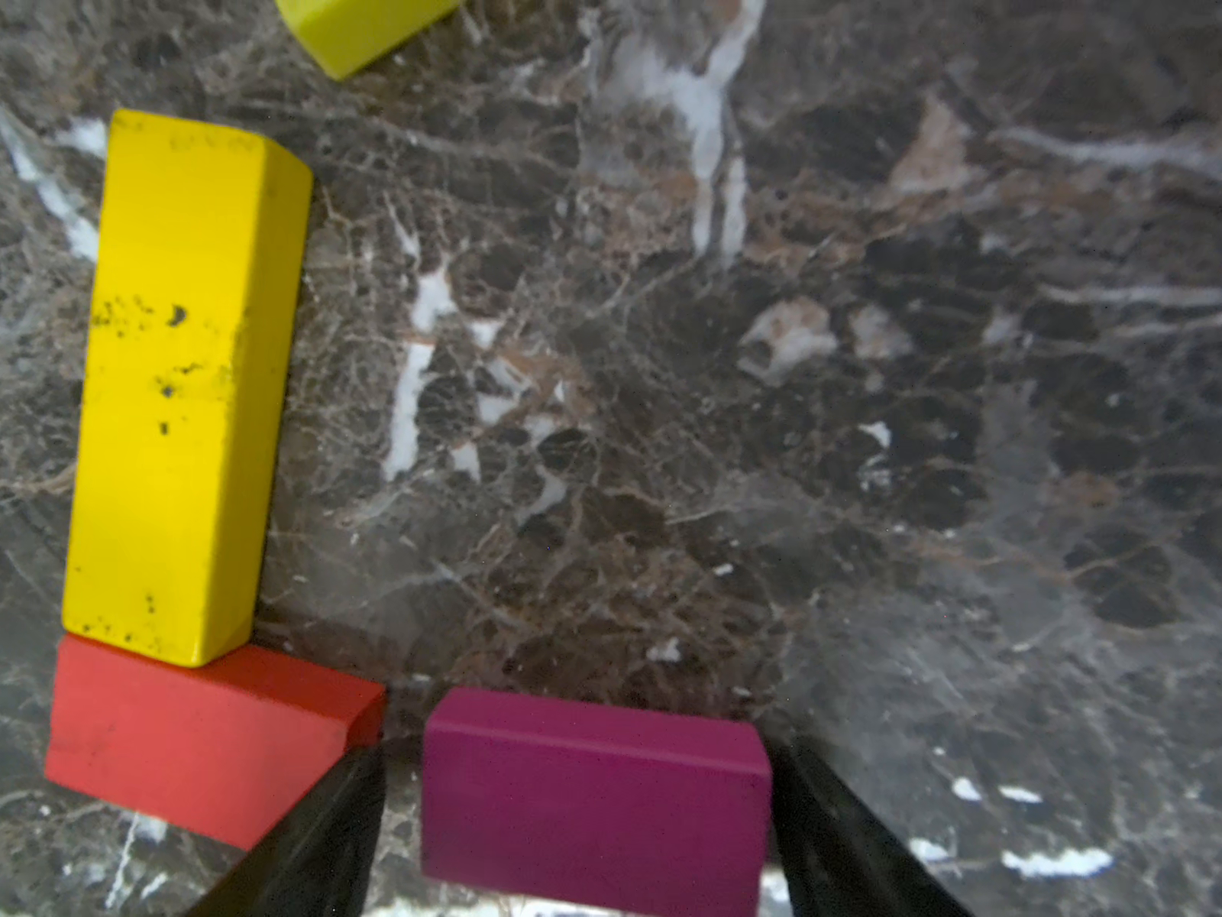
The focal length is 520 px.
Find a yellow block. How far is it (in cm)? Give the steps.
Location: (208, 192)
Edge pixels: (147, 654), (215, 126)
Apparent size = sqrt((215 - 147)^2 + (654 - 126)^2) = 532 px
Actual size ≈ 8.9 cm
Distance from the camera = focal length * actual size / apparent size = 520 * 8.9 / 532 = 8.7 cm
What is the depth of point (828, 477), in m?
0.09
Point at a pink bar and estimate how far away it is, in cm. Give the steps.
Location: (589, 804)
Edge pixels: (422, 784), (768, 828)
Apparent size = sqrt((768 - 422)^2 + (828 - 784)^2) = 349 px
Actual size ≈ 5.9 cm
Distance from the camera = focal length * actual size / apparent size = 520 * 5.9 / 349 = 8.8 cm
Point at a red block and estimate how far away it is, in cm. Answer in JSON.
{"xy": [208, 746], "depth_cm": 9.6}
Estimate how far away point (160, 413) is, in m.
0.09
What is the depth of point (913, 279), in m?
0.09
